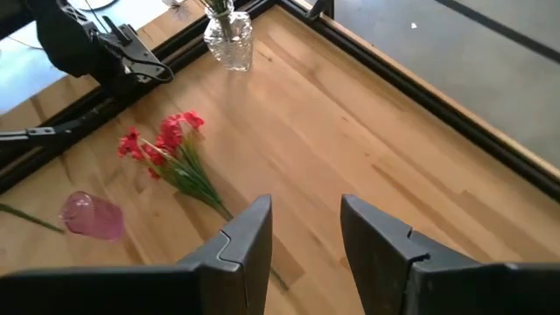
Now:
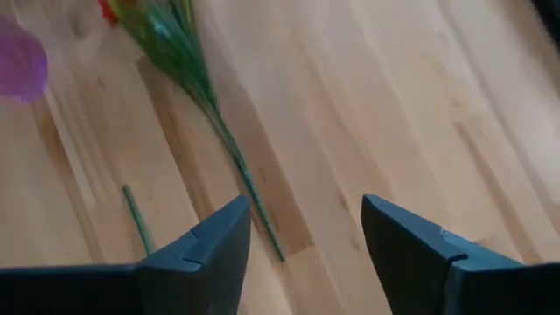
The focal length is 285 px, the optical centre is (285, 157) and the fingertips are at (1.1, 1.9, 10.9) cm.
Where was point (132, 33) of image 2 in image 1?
[168, 180]
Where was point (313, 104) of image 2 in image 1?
[278, 184]
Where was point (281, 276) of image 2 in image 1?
[289, 299]
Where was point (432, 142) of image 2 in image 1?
[360, 181]
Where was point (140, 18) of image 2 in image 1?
[170, 171]
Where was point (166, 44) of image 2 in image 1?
[187, 180]
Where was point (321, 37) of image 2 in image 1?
[271, 144]
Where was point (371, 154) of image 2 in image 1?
[323, 201]
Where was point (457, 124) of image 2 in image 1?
[372, 165]
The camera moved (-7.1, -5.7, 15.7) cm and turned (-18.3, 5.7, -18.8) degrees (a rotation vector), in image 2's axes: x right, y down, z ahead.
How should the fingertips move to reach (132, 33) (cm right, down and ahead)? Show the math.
In image 1: (168, 180)
Lens distortion: small
Corrected for the turn = (168, 180) rotated by (18.3, -5.7, 18.8) degrees = (141, 39)
Parallax in x = 141 − 132 = 9 px, too small to triangulate
Estimated depth ≈ 26.9 cm
Right of the camera ≈ -14.6 cm
Down from the camera ≈ -11.8 cm
Offset = (right, down, depth) − fingertips = (-14.6, -11.8, 26.9) − (1.1, 1.9, 10.9) = (-15.7, -13.7, 16.0) cm
Between the fingers? no
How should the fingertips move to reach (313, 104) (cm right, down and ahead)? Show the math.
In image 1: (278, 184)
Lens distortion: small
Corrected for the turn = (278, 184) rotated by (18.3, -5.7, 18.8) degrees = (256, 85)
Parallax in x = 256 − 313 = -57 px
Pixels from centre = 256 − 285 = -29 px
Depth = (focal length × move right − pixels from centre × move ahead) / parallax = (285 × (-7.1) − (-29) × 15.7) / (-57) = (-2023.5 − (-455.3)) / (-57) = -1568.2 / (-57) = 27.5 cm
Right of the camera = (x − centre x) × depth / focal length = (313 − 285) × 27.5 / 285 = 2.7 cm
Down from the camera = (y − centre y) × depth / focal length = (104 − 157) × 27.5 / 285 = -5.1 cm
Offset = (right, down, depth) − fingertips = (2.7, -5.1, 27.5) − (1.1, 1.9, 10.9) = (1.6, -7.0, 16.6) cm
Between the fingers? no
